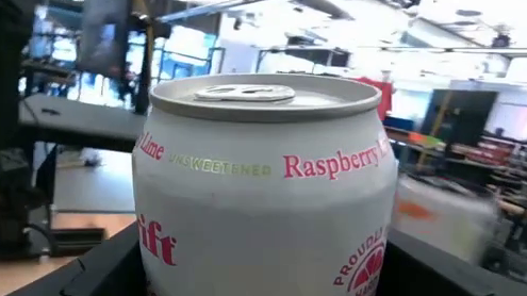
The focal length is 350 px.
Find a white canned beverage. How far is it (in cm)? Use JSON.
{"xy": [265, 165], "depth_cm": 6.3}
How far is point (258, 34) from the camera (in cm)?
533.9
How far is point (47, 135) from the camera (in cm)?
95.5
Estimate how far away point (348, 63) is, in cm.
524.5
